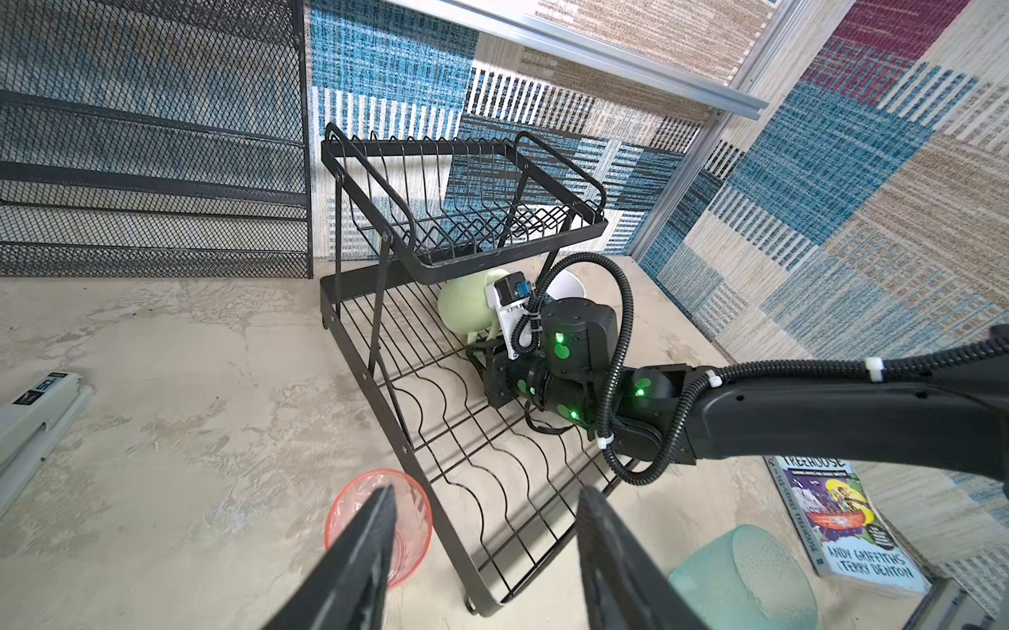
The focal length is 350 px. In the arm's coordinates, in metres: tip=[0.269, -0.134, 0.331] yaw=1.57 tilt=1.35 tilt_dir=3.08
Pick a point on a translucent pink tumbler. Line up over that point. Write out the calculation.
Translucent pink tumbler: at (408, 517)
Going straight down, the gripper lands: below the image
Offset right in the image ≈ -0.001 m
Offset up in the image ≈ 0.091 m
Image right, in the arm's axes = (cos(yaw), sin(yaw)) = (cos(1.57), sin(1.57)) = (0.001, 1.000)
Image up, in the arm's axes = (-sin(yaw), cos(yaw)) = (-1.000, 0.001)
Move = offset right × image right + offset up × image up = -0.001 × (0.001, 1.000) + 0.091 × (-1.000, 0.001) = (-0.091, -0.001) m
Goal = tip + move = (0.269, -0.134) + (-0.091, -0.001) = (0.178, -0.135) m
Distance to move = √((-0.091)² + (-0.001)²) = 0.091 m
Lined up before moving (within 0.02 m)? 0.091 ≥ 0.02, so no
